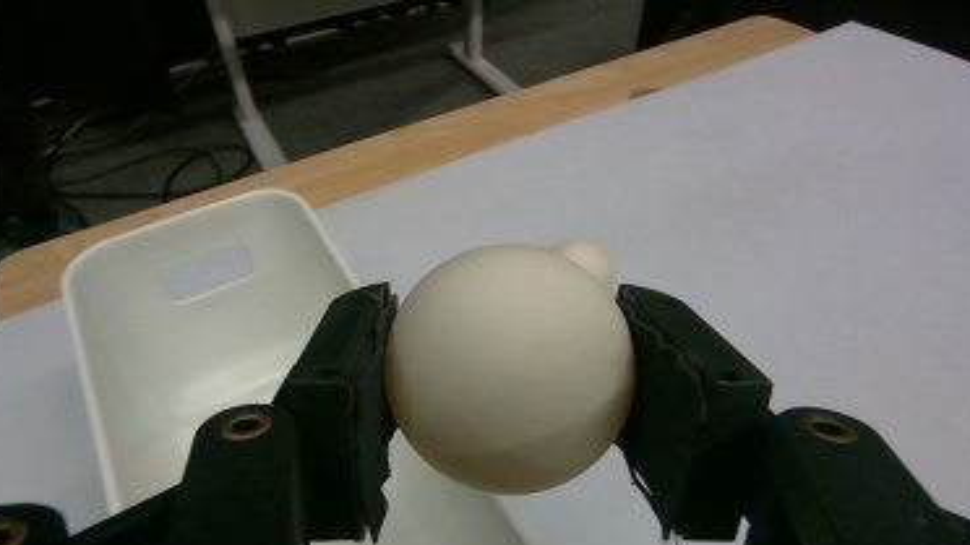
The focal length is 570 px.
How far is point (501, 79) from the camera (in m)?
1.732
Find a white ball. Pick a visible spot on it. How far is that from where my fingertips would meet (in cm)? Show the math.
Where the fingertips would meet: at (499, 351), depth ≈ 11.4 cm
White ball: at (509, 355), depth ≈ 8.1 cm
Forward = object depth − fingertip depth = 8.1 − 11.4 = -3.3 cm
Right of the fingertips ≈ -0.1 cm
Down from the fingertips ≈ -0.1 cm
Straight-line distance = √(forward² + right² + down²) = √((-3.3)² + (-0.1)² + (-0.1)²) = 3.3 cm
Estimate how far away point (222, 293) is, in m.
0.269
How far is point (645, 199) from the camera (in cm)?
39.0
